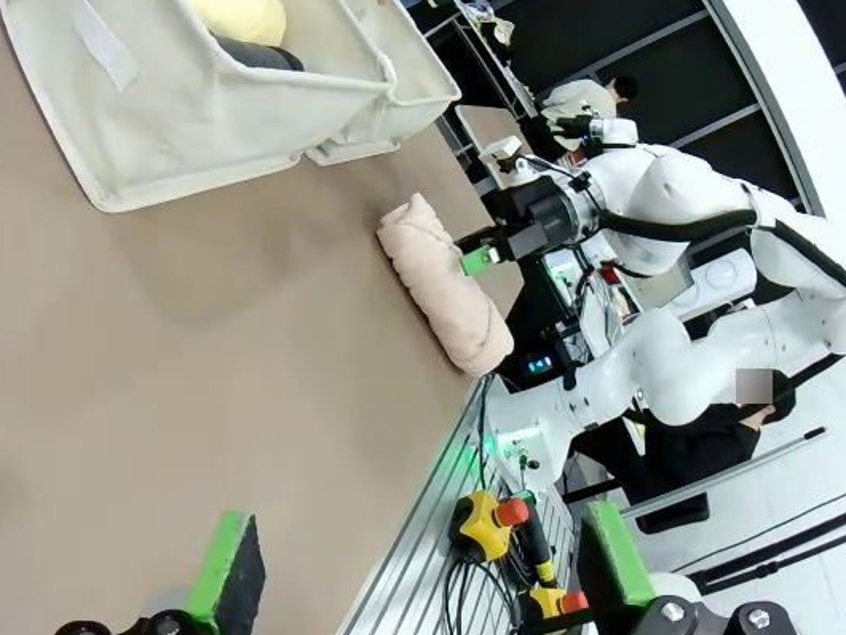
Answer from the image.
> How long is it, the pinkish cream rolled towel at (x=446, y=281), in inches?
around 8.4 inches
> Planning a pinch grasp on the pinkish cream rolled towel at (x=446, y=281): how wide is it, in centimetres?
around 6.6 centimetres
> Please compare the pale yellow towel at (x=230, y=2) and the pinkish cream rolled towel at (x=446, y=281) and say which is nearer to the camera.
the pale yellow towel
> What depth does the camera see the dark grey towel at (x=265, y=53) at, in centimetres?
around 44.0 centimetres
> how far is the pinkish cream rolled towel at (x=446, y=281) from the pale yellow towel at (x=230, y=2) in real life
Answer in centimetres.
around 36.5 centimetres
